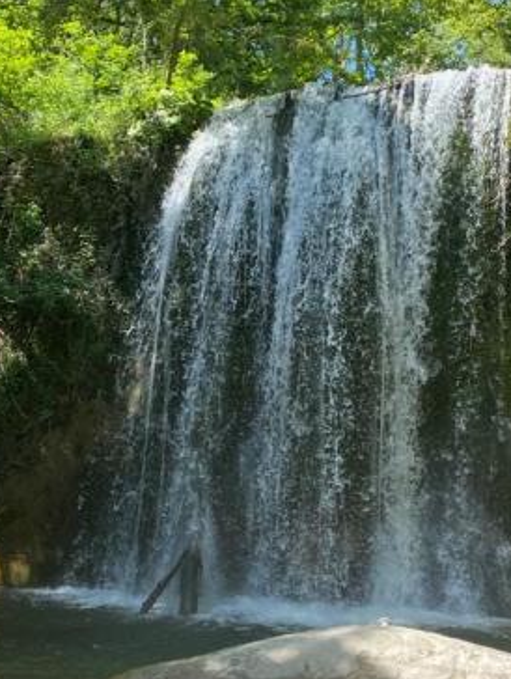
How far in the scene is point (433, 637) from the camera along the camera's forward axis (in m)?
5.69

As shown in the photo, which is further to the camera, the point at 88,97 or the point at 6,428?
the point at 88,97

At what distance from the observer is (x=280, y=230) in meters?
12.0

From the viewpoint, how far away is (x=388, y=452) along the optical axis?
1067cm

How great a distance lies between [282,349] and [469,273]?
250cm

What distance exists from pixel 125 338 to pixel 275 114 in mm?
3779

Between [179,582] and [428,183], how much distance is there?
19.4 ft

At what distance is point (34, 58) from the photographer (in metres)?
14.6

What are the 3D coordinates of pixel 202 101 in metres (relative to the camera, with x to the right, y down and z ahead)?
(-0.79, -3.54, 13.74)

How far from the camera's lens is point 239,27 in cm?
1961

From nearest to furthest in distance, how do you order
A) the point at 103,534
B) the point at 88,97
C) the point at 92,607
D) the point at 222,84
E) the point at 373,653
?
the point at 373,653 < the point at 92,607 < the point at 103,534 < the point at 88,97 < the point at 222,84

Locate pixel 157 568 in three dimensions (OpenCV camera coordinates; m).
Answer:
(-1.15, 2.68, 10.53)

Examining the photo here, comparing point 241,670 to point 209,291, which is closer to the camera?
point 241,670

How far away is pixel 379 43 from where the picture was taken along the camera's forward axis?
66.8ft

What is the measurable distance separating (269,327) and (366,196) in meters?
2.12

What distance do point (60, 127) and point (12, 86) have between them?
1.41 metres

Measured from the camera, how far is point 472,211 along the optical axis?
453 inches

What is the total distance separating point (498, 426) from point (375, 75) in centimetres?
1269

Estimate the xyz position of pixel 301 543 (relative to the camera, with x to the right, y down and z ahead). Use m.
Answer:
(0.53, 2.35, 10.33)

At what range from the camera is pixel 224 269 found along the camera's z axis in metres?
12.0

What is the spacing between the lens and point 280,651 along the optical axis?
5.71 metres

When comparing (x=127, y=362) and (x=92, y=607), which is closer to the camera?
(x=92, y=607)

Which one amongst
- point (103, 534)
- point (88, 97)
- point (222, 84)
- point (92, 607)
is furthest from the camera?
point (222, 84)
